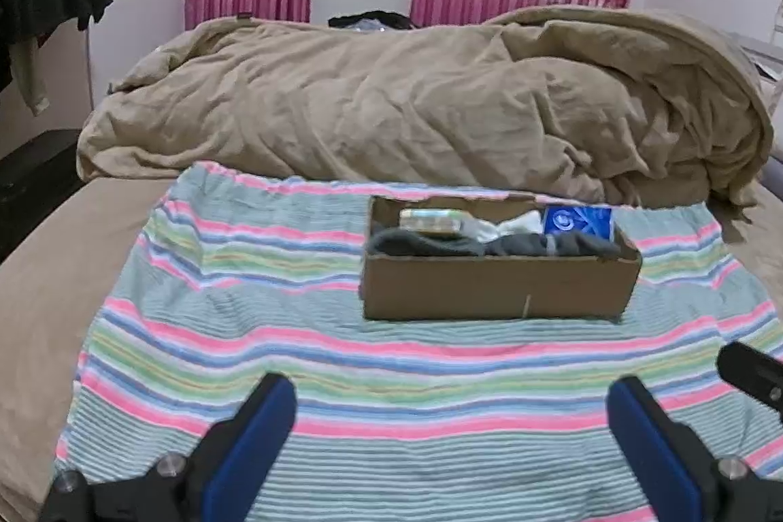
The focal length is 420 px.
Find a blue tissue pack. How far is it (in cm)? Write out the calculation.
Location: (592, 219)
Edges: (543, 219), (612, 223)
Size in the image = sqrt((612 - 543)**2 + (223 - 219)**2) = 69 px
Real size ~ 7.4 cm
Depth = focal length * real size / size in the image = 420 * 7.4 / 69 = 45.0 cm
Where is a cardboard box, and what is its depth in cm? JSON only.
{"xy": [490, 286], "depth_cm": 35.1}
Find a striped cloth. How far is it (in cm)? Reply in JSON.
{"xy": [441, 446], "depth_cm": 26.1}
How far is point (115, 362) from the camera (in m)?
0.25
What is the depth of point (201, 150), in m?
0.55
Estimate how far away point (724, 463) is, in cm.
7.1
